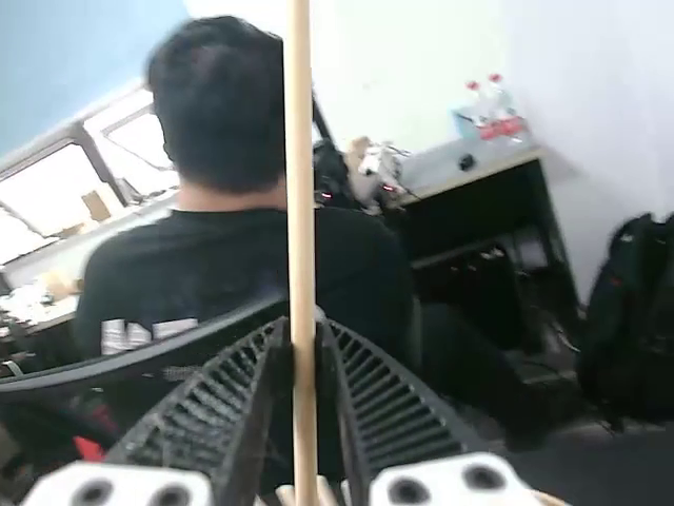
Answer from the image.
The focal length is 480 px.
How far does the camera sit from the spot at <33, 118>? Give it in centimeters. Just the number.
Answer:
182.1
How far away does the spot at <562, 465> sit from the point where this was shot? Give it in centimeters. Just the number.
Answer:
34.8
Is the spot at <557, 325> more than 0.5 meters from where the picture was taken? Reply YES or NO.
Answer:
YES
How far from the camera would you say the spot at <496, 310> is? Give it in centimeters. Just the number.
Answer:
106.2
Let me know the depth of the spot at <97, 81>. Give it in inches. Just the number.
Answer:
67.2
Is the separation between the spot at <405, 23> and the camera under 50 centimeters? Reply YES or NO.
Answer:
NO
